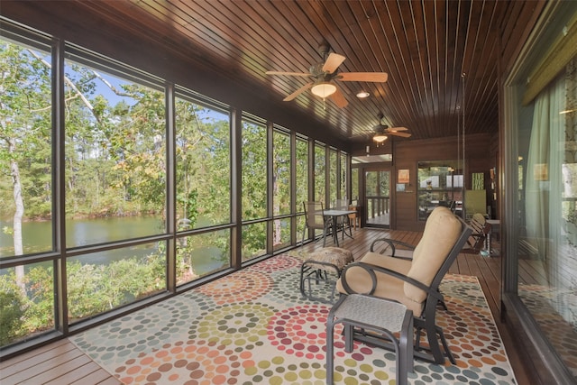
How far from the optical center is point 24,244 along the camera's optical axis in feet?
6.86

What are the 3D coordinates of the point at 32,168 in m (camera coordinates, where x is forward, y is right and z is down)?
(2.13, -2.15, -0.20)

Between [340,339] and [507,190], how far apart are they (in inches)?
78.9

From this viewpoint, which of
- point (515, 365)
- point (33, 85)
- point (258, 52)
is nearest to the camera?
point (515, 365)

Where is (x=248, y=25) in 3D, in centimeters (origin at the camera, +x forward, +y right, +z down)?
(252, -40, -165)

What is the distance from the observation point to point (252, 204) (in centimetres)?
464

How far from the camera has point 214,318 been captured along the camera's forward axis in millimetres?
2496

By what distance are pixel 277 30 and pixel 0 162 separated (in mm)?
2629

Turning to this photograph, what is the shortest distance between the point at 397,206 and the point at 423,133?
91.3 inches

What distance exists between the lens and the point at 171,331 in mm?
2295

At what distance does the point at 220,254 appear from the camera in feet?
12.9

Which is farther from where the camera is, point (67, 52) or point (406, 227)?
point (406, 227)

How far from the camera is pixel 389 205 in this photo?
27.1 ft

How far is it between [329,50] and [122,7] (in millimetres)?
2031

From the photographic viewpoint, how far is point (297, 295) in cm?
302

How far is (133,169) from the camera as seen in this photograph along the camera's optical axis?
2.87 m

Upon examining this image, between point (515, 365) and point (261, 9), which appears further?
point (261, 9)

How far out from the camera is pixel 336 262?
2.92m

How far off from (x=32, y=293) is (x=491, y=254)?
649 centimetres

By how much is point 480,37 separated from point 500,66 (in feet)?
1.63

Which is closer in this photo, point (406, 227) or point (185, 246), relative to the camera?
point (185, 246)

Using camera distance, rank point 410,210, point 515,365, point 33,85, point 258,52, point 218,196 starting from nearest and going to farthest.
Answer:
point 515,365
point 33,85
point 258,52
point 218,196
point 410,210

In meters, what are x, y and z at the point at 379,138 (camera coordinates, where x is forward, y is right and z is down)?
(5.27, 1.88, -1.12)
